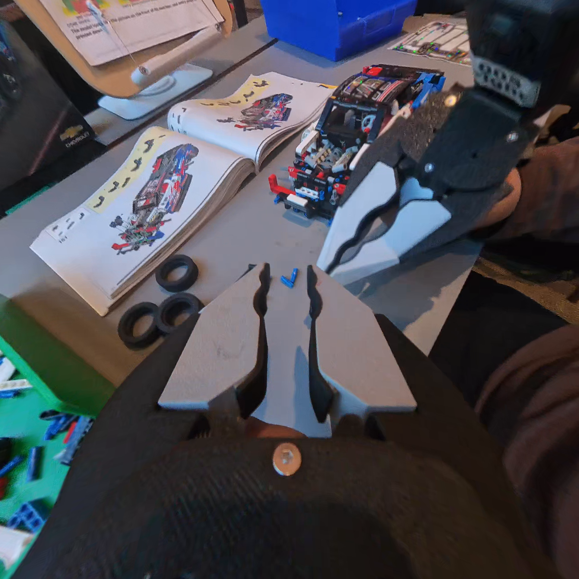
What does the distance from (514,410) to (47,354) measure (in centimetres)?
37.4

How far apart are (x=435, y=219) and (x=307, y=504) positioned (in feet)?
0.55

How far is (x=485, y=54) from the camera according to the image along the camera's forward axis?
0.12 meters

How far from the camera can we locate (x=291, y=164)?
0.35 m

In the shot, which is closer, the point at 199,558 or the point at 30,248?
the point at 199,558

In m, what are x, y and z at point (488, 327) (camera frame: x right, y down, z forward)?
(0.234, 0.045, 0.286)

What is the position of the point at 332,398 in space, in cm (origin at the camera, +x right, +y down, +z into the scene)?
(1.2, 3.1, 6.9)

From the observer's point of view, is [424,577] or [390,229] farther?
[390,229]

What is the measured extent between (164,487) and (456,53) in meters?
0.70

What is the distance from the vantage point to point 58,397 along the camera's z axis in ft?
0.39

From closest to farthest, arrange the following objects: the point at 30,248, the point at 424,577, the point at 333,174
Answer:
the point at 424,577, the point at 333,174, the point at 30,248

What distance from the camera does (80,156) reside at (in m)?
0.44

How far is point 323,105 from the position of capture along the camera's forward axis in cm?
42.2

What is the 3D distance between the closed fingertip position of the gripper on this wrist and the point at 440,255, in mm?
184

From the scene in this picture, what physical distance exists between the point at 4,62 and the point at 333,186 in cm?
50.4

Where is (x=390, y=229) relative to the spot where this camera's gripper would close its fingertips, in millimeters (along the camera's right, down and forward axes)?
(69, -26, 15)

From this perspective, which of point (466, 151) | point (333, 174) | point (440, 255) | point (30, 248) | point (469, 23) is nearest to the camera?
point (469, 23)

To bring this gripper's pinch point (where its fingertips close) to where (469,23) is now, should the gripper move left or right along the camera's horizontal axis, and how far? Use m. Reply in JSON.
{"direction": "right", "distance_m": 0.077}

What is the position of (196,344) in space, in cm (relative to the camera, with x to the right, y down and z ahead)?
(-3.1, 1.8, 8.1)

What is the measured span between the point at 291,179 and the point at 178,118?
0.23 meters

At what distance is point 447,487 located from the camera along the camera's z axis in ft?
0.15

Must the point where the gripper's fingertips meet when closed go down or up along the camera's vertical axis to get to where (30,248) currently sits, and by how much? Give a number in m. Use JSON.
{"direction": "up", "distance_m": 0.041}

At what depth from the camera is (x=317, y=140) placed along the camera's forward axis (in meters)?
0.31

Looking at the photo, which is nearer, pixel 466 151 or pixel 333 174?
pixel 466 151

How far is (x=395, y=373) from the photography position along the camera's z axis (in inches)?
2.82

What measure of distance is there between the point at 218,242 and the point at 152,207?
0.355ft

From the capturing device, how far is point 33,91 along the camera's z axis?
1.240 ft
